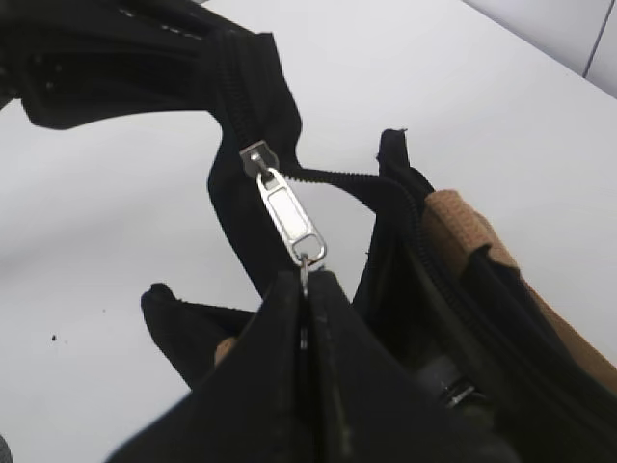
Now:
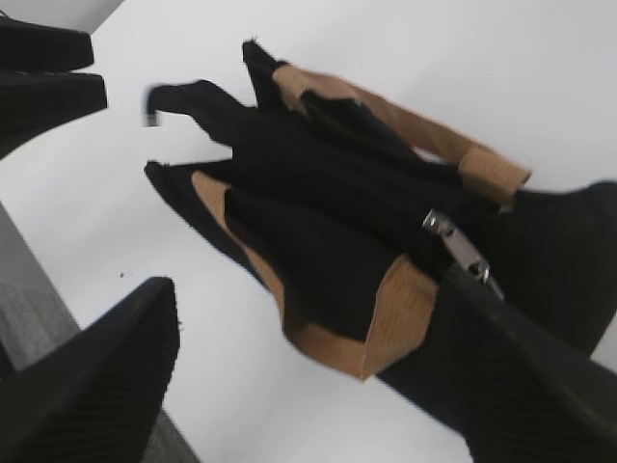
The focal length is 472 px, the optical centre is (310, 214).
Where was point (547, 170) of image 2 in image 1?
out of view
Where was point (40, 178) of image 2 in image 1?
[4, 165]
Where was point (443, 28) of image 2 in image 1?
[551, 165]
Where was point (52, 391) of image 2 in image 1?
on the gripper
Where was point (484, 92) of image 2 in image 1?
[592, 264]
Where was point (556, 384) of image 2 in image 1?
on the gripper
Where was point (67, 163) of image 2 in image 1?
[42, 158]
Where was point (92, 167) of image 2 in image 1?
[70, 174]
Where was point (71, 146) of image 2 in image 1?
[56, 140]
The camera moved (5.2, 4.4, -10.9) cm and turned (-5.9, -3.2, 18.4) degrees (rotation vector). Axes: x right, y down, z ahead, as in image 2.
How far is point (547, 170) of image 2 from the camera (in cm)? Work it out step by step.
Match in image 1: out of view, so can't triangulate
Depth by eye ≈ 37.4 cm
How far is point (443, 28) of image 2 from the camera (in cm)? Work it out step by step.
Match in image 1: (551, 165)
Lens distortion: small
With the camera's turn undone = (551, 165) rotated by (5.9, 3.2, -18.4) degrees = (554, 31)
Parallax in x = 554 − 443 = 111 px
Pixels from centre = 554 − 310 = 244 px
Depth = (focal length × move right − pixels from centre × move ahead) ÷ parallax = (472 × 5.2 − 244 × (-10.9)) ÷ 111 = (2454.4 − (-2659.6)) ÷ 111 = 5114 ÷ 111 = 46.1 cm
